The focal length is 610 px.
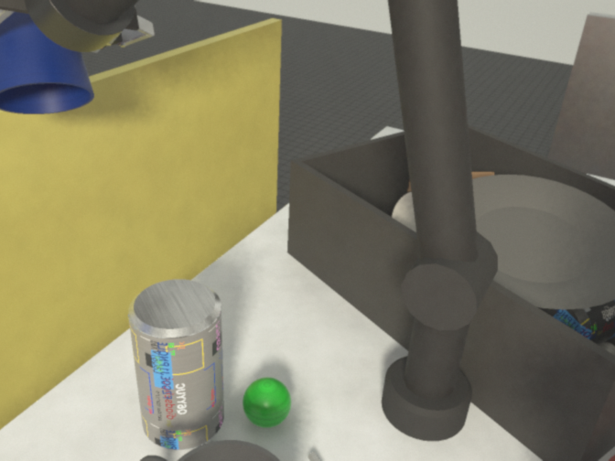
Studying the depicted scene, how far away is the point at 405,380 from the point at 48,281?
0.516 meters

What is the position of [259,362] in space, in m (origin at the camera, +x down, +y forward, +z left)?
(0.122, 0.565, 0.044)

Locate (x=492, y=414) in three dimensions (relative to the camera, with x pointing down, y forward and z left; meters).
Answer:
(0.156, 0.519, -0.157)

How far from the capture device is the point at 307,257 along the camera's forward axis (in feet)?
2.267

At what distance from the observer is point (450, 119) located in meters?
0.386

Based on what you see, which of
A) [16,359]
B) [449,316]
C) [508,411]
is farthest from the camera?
[16,359]

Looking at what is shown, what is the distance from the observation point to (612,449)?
501 millimetres

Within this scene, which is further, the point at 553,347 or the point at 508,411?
the point at 508,411

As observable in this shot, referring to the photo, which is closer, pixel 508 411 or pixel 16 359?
pixel 508 411

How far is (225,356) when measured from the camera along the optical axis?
57.0 cm

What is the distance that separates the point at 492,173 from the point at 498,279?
186mm

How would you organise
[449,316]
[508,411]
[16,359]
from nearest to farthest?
1. [449,316]
2. [508,411]
3. [16,359]

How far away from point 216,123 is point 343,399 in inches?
24.60

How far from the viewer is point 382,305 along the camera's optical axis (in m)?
0.603

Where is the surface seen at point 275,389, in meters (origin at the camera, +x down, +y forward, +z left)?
(0.126, 0.486, 0.025)

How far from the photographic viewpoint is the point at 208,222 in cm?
109.8

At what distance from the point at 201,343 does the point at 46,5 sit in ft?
0.926

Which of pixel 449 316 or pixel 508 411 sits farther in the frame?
pixel 508 411

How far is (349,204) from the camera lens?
601 mm

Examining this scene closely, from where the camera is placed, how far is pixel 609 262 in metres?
0.563

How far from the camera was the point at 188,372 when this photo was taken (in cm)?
43.3

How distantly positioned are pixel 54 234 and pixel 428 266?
545mm

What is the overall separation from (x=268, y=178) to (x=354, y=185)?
0.540 meters
